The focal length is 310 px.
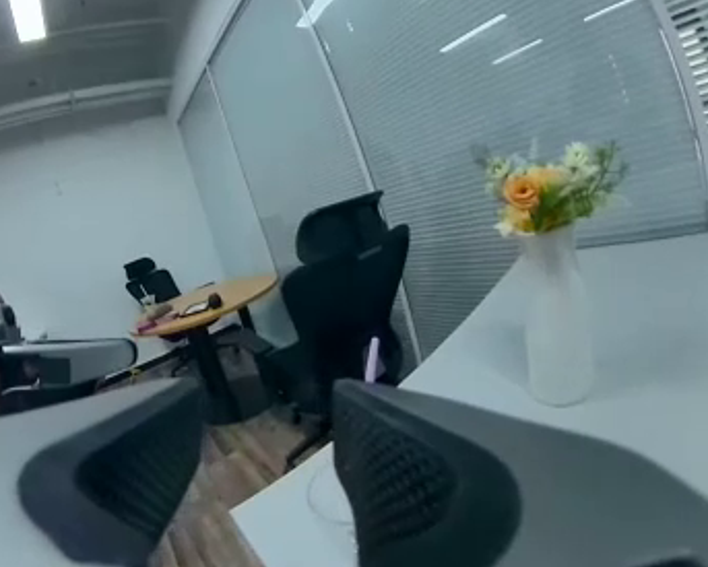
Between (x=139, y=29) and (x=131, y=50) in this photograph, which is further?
(x=131, y=50)

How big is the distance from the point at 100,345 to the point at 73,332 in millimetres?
3161

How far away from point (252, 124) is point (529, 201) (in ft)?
6.00

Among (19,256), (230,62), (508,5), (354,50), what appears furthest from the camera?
(19,256)

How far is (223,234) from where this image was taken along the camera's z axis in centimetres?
267.3

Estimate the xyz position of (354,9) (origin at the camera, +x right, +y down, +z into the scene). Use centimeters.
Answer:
(6.8, -104.7, 95.1)

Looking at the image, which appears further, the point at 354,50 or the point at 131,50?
the point at 131,50

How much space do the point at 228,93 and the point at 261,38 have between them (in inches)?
22.14

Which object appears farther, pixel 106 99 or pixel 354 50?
pixel 106 99

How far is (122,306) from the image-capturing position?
2.49 meters

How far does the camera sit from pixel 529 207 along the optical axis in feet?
1.07

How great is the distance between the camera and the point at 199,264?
2.95 metres

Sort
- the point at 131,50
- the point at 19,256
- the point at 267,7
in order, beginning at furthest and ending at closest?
1. the point at 131,50
2. the point at 19,256
3. the point at 267,7

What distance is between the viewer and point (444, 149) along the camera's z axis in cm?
103.1

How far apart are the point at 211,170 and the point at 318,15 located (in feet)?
5.74

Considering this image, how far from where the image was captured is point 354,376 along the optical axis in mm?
1135

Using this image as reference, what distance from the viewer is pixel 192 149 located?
2523mm

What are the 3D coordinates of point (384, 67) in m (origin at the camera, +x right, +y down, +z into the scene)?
(0.157, -0.788, 1.012)

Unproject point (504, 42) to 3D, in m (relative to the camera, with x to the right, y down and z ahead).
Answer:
(0.480, -0.653, 0.737)

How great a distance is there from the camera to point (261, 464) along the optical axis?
1417mm

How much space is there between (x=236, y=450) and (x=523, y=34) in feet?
6.85

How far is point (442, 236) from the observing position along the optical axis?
3.912 ft

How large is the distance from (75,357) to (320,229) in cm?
75.0
